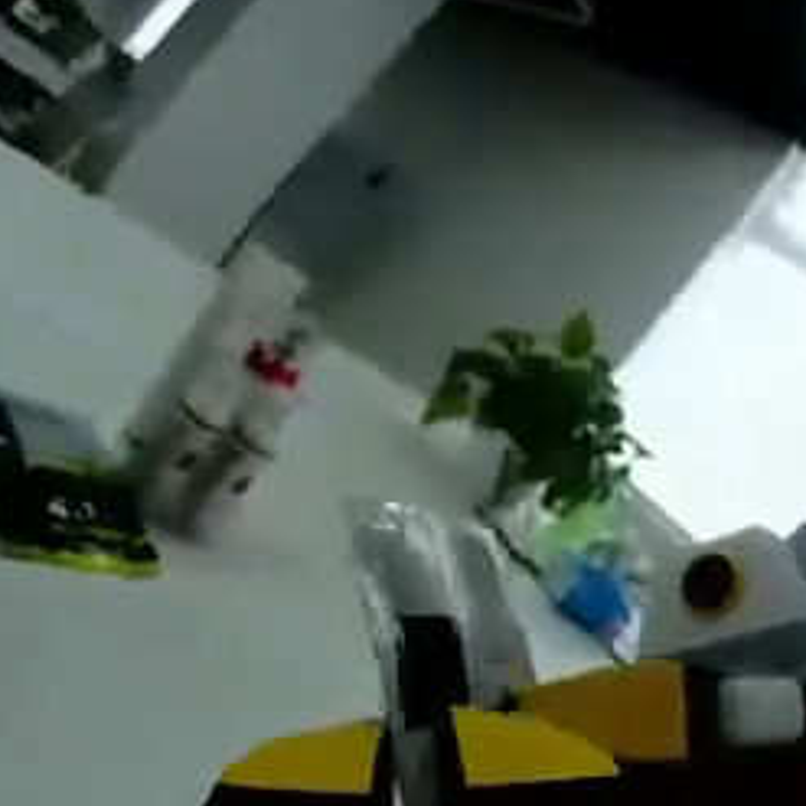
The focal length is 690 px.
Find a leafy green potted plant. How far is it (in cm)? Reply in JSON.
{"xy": [540, 396], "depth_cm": 116.0}
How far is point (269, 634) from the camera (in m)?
0.424
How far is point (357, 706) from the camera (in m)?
0.422
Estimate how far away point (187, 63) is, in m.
2.547
